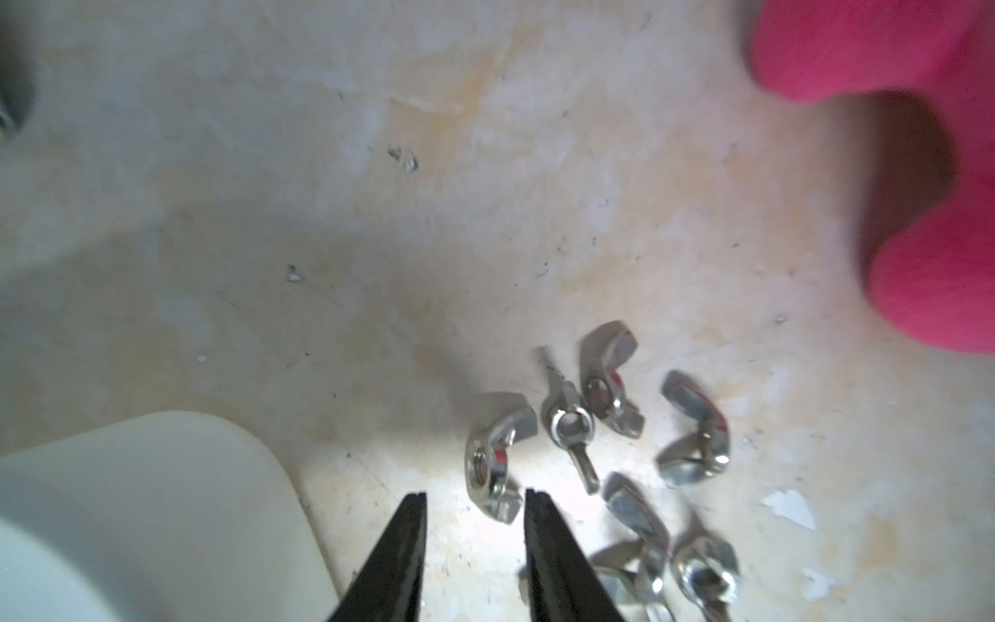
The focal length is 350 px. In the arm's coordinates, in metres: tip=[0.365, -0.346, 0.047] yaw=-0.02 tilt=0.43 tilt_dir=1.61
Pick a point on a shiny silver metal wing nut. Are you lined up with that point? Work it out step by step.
Shiny silver metal wing nut: at (492, 489)
Spot straight below the gripper: (488, 463)
Gap right in the image ≈ 0.002 m
Gap up in the image ≈ -0.009 m
Image right, in the arm's axes = (cos(yaw), sin(yaw)) = (cos(-0.02), sin(-0.02)) = (1.000, -0.020)
Image up, in the arm's axes = (-sin(yaw), cos(yaw)) = (0.020, 1.000)
Move = gap right × image right + gap up × image up = 0.002 × (1.000, -0.020) + (-0.009) × (0.020, 1.000) = (0.002, -0.009) m
New position = tip + move = (0.365, -0.346) + (0.002, -0.009) = (0.367, -0.355) m
Distance to move = √(0.002² + (-0.009)²) = 0.009 m
Lined up (within 0.02 m)? 0.009 < 0.02, so yes
